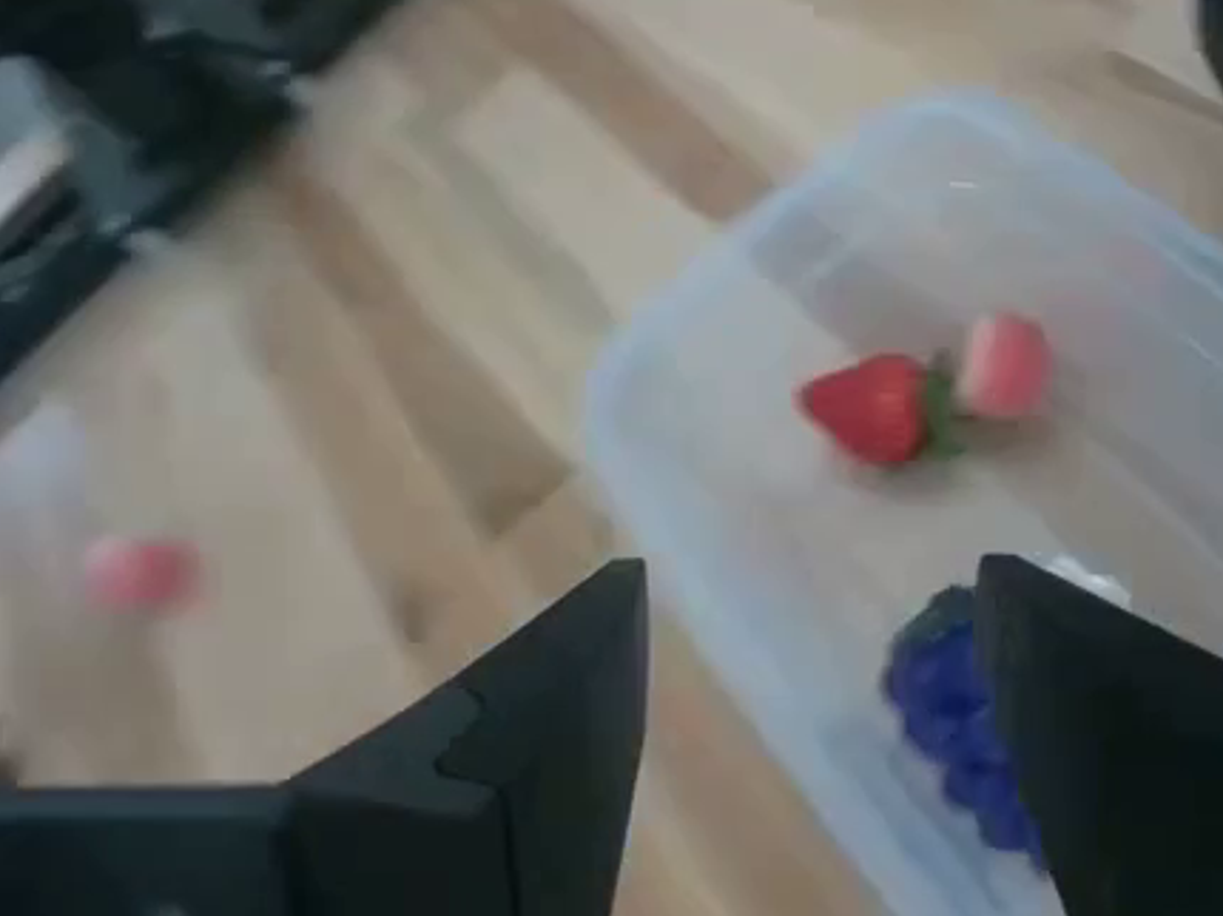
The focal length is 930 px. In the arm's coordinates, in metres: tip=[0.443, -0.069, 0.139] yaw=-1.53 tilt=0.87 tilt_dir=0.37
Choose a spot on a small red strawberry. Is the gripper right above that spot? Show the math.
Small red strawberry: at (877, 402)
Spot straight below the gripper: (948, 713)
Error right in the picture ≈ -0.013 m
Error up in the picture ≈ 0.084 m
Picture right, in the arm's axes = (cos(yaw), sin(yaw)) = (cos(-1.53), sin(-1.53)) = (0.041, -0.999)
Picture up, in the arm's axes = (-sin(yaw), cos(yaw)) = (0.999, 0.041)
Move = error right * picture right + error up * picture up = -0.013 * (0.041, -0.999) + 0.084 * (0.999, 0.041) = (0.083, 0.016) m
Target = tip + move = (0.443, -0.069) + (0.083, 0.016) = (0.526, -0.053) m
Length of the move = sqrt(0.083^2 + 0.016^2) = 0.085 m
Lined up (within 0.02 m)? 0.085 >= 0.02, so no
